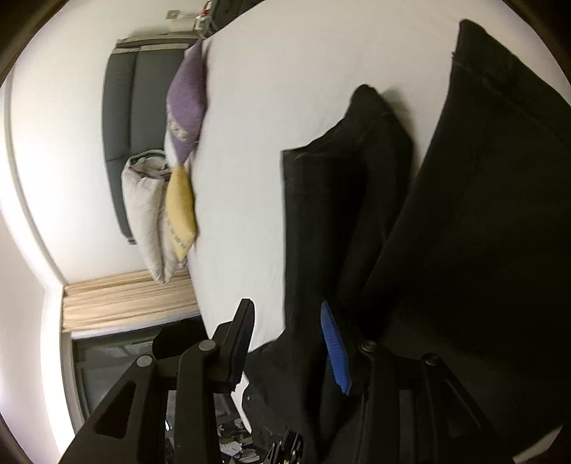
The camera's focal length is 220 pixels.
Query: From the camera's viewpoint, is the grey headboard at pixel (118, 136) closer in than the dark fabric at pixel (343, 221)?
Result: No
Query: Okay, how far behind point (207, 297) does point (135, 262) sit? Round it.
Result: Approximately 120 cm
Query: In the actual world, the dark fabric at pixel (343, 221) is how far from the grey headboard at pixel (118, 136)? Round it.
Result: Approximately 194 cm
